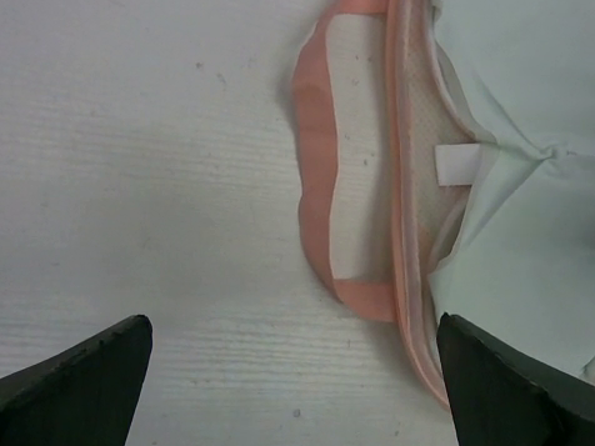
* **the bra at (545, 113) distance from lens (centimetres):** 26.8
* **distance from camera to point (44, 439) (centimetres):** 8.9
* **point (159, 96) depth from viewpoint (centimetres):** 24.2
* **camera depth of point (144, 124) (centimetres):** 24.0
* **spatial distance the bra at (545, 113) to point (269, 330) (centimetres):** 19.6
